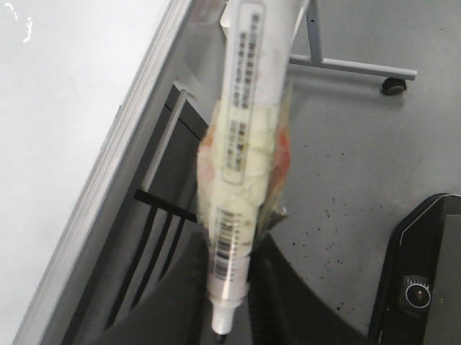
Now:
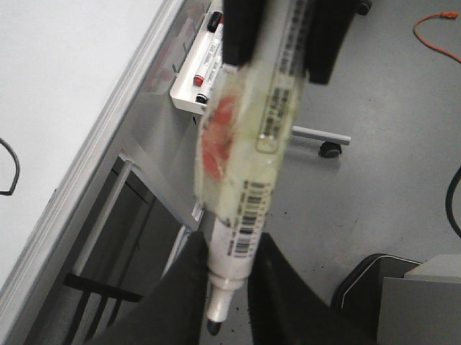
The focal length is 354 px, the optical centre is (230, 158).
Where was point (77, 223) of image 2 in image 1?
[141, 140]
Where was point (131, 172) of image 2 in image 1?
[186, 102]
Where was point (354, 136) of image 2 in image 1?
[421, 70]
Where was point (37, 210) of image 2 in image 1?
[106, 124]
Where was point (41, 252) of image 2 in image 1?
[113, 160]
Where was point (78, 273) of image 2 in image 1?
[146, 190]
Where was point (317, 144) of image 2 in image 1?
[379, 80]
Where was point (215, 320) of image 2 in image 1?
moved
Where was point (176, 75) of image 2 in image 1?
[225, 2]
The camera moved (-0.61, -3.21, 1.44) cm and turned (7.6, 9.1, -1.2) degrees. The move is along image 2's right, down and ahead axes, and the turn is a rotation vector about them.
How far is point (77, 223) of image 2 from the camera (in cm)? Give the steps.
In image 1: (141, 140)
Lens distortion: small
Corrected for the turn = (141, 140) rotated by (-7.6, -9.1, 1.2) degrees = (78, 185)
Parallax in y = 185 − 223 = -38 px
Pixels from centre = 185 − 158 = 27 px
Depth = (focal length × move down − pixels from centre × move ahead) ÷ parallax = (354 × (-3.21) − 27 × 1.44) ÷ (-38) = (-1136.34 − 38.88) ÷ (-38) = -1175.22 ÷ (-38) = 30.9 cm
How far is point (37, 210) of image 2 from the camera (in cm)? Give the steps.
In image 1: (106, 124)
Lens distortion: small
Corrected for the turn = (106, 124) rotated by (-7.6, -9.1, 1.2) degrees = (40, 167)
Parallax in y = 167 − 210 = -43 px
Pixels from centre = 167 − 158 = 9 px
Depth = (focal length × move down − pixels from centre × move ahead) ÷ parallax = (354 × (-3.21) − 9 × 1.44) ÷ (-43) = (-1136.34 − 12.96) ÷ (-43) = -1149.3 ÷ (-43) = 26.7 cm
